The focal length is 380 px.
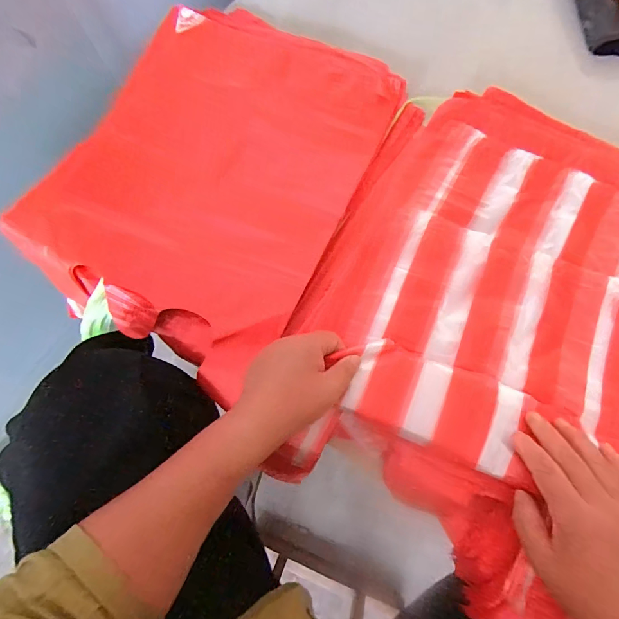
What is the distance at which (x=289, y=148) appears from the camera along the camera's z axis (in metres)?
0.516

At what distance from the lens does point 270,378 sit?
336mm

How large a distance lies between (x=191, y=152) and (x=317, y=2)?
43.5 cm

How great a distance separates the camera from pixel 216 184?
50.1 cm

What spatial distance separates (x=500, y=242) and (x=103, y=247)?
1.521ft

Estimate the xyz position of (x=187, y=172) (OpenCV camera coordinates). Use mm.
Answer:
(-158, -177, 497)

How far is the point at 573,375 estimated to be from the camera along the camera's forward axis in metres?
0.387

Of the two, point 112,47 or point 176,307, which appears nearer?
point 176,307

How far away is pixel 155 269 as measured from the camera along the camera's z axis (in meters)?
0.460

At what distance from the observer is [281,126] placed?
0.515 m

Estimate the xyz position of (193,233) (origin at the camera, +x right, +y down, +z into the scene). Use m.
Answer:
(-0.147, -0.096, 0.484)

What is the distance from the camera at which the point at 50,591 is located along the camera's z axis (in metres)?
0.255

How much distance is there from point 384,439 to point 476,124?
0.402 meters

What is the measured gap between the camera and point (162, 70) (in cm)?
53.9

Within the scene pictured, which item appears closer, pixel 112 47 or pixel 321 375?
pixel 321 375

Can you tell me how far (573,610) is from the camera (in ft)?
0.944

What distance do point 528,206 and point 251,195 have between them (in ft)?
1.119

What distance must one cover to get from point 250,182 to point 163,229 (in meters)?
0.128

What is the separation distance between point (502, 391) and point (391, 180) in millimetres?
282

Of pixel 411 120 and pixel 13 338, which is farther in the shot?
pixel 13 338

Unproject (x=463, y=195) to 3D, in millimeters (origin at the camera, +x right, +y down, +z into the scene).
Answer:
(188, -139, 466)

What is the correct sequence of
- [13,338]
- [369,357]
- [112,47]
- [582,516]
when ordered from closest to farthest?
1. [582,516]
2. [369,357]
3. [112,47]
4. [13,338]

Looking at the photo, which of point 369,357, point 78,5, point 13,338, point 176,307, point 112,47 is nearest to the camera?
point 369,357
